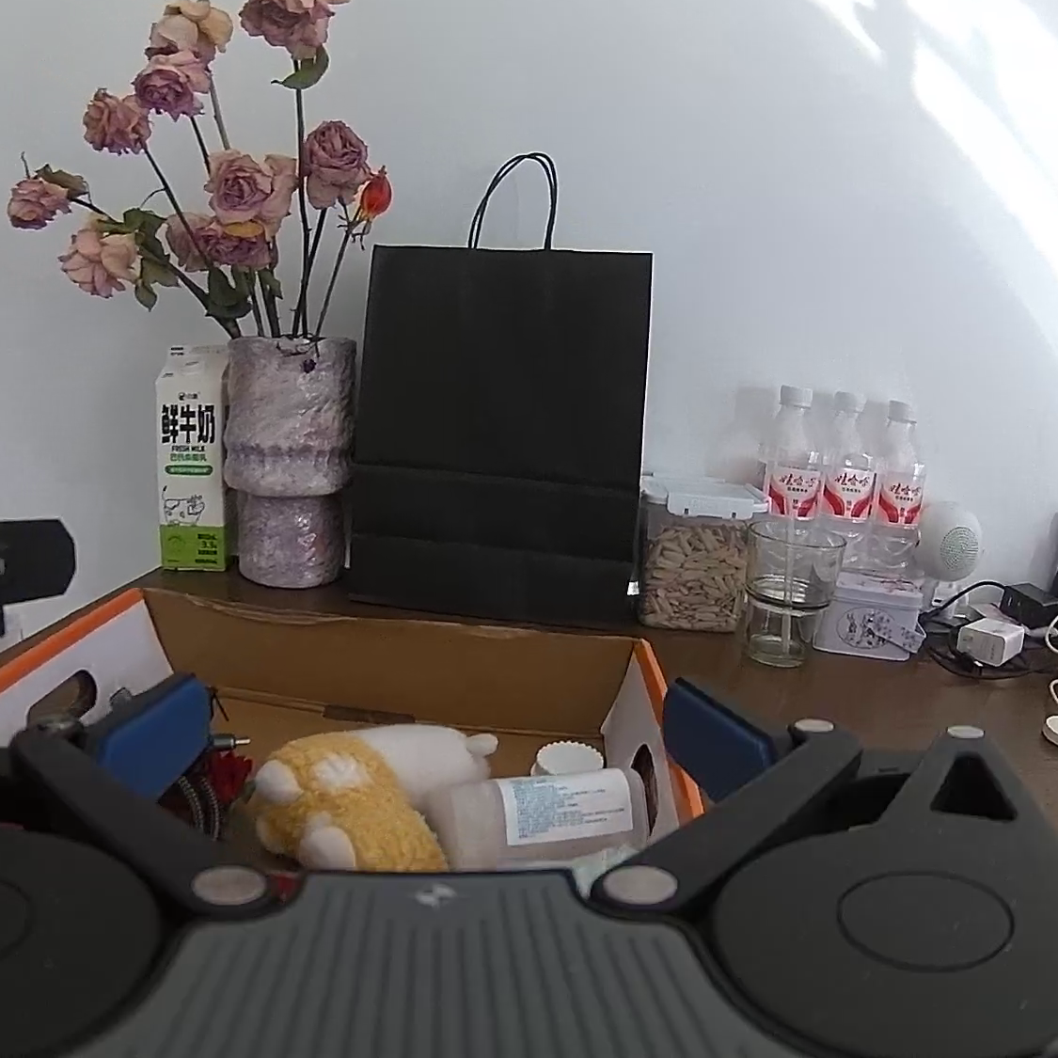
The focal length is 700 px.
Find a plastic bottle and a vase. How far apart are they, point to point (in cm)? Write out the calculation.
Plastic bottle: pixel (794, 465), depth ≈ 60.4 cm
Vase: pixel (287, 440), depth ≈ 62.6 cm
Difference across the image ≈ 47.6 cm
Depth difference = 62.6 - 60.4 = 2.2 cm
Total distance = √(difference across the image² + depth difference²) = √(47.6² + 2.2²) = 47.7 cm
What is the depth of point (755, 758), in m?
0.094
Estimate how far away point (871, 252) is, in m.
0.579
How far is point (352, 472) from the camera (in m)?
0.627
